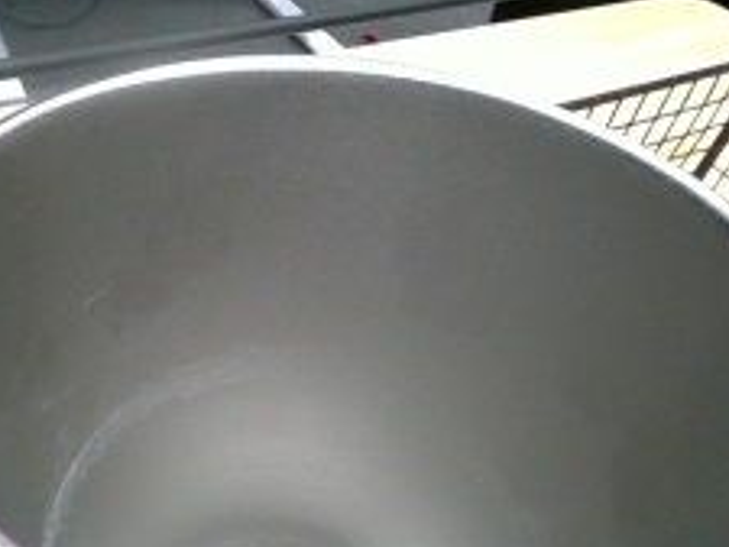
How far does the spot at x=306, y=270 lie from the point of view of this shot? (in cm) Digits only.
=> 10.4
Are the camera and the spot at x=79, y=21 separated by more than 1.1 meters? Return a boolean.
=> true
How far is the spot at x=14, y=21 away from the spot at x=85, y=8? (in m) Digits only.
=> 0.180
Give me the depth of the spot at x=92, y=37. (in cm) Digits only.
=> 152.9
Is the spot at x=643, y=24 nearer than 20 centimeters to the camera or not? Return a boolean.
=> false
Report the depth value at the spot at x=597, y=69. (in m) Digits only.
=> 0.430
